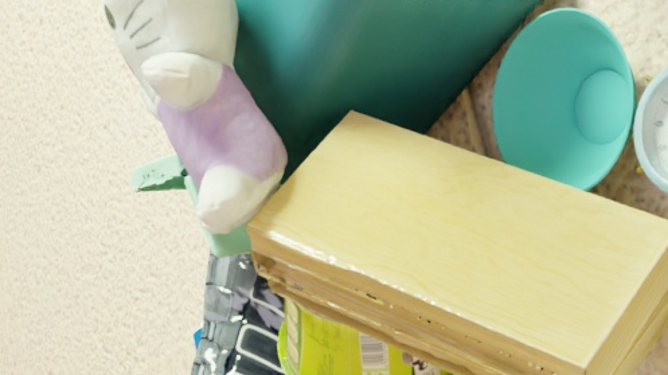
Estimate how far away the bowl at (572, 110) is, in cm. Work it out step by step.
Endpoints: (572, 7), (574, 187)
Actual size ≈ 11.8 cm
Size in pixels = √((574 - 572)² + (187 - 7)²) = 180 px
Focal length ≈ 1230 px
Distance = focal length × actual size / size in pixels = 1230 × 11.8 / 180 = 80.6 cm
